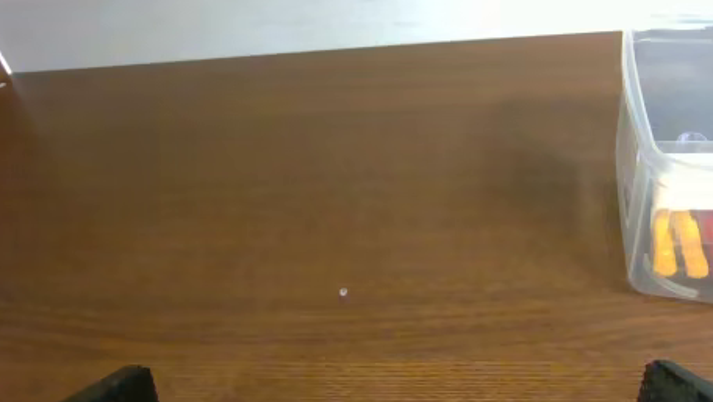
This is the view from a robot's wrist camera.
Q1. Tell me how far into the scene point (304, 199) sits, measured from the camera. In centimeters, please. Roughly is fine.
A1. 40

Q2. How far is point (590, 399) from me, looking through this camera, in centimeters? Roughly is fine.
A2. 24

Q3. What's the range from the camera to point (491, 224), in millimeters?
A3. 342

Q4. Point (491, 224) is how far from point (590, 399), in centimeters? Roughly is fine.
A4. 14

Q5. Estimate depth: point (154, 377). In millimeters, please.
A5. 288

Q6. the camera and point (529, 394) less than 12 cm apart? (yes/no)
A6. no

